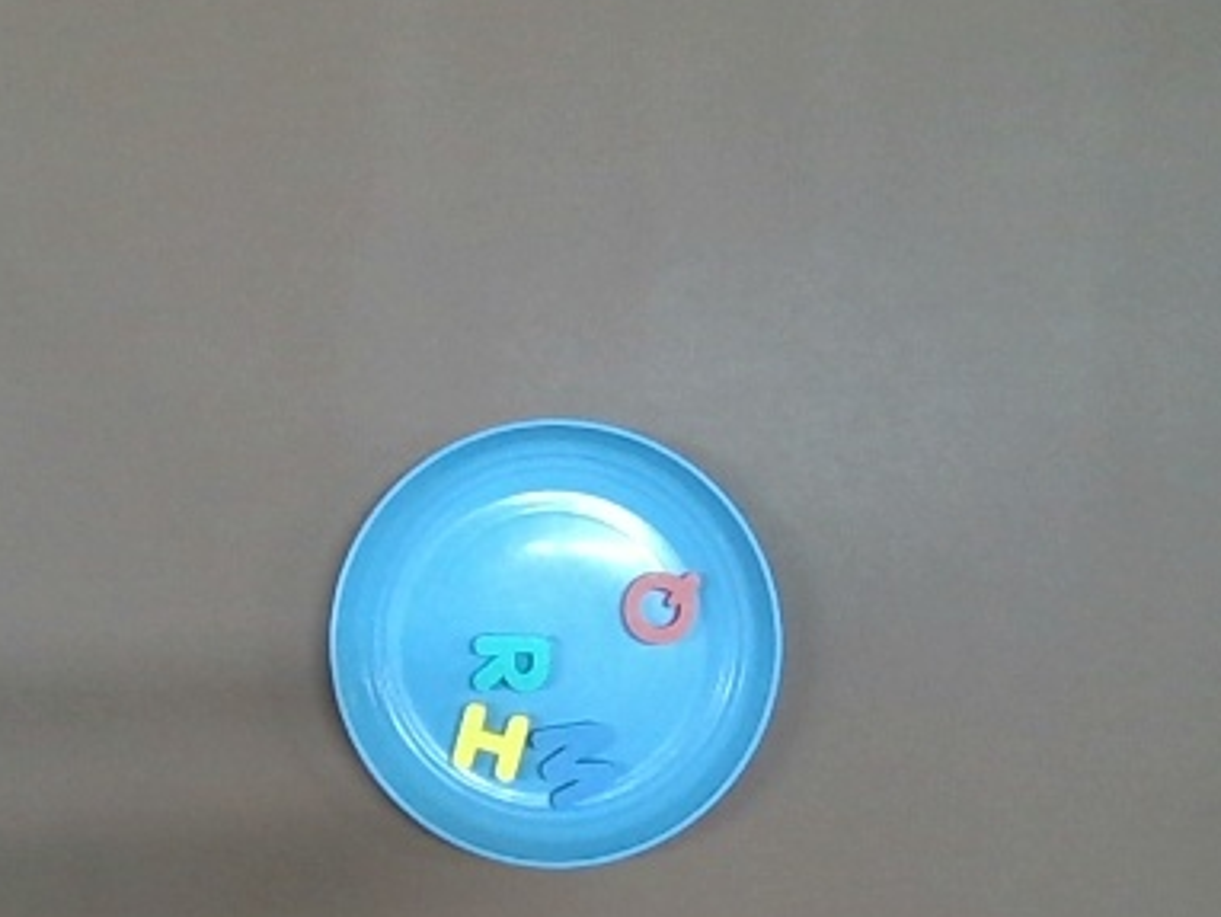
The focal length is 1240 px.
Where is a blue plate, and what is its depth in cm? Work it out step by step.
Pixel: (557, 611)
Edges: (330, 645), (781, 645)
Apparent span = 781 - 330 = 451 px
Physical span ≈ 19.8 cm
Depth = focal length * physical span / apparent span = 1240 * 19.8 / 451 = 54.4 cm
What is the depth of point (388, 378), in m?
0.559
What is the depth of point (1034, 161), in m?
0.541
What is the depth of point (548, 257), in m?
0.553
